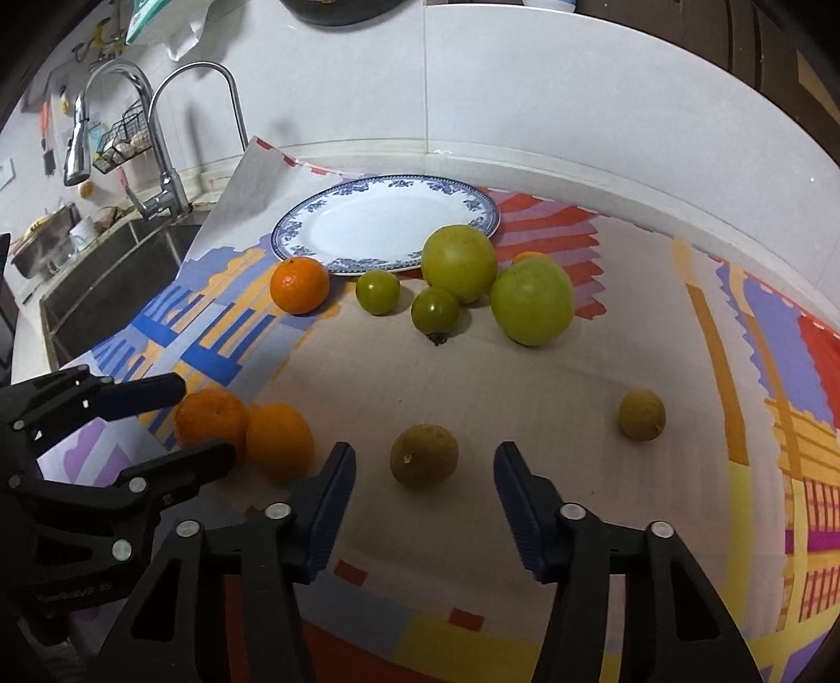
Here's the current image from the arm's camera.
Is the blue-rimmed white plate located at x=293, y=226 more or less of a hazard to an arm working on the left side of the view than to one on the right?
Answer:
more
When adding a border on one side to centre the blue-rimmed white plate located at x=293, y=226, which side gets the border, right or left?
Answer:
left
If depth is the z coordinate along the optical axis, pointing away from the lens, is the depth of the small brown fruit located at x=424, y=455 higher than that of the tangerine located at x=301, y=285?
Answer:
no
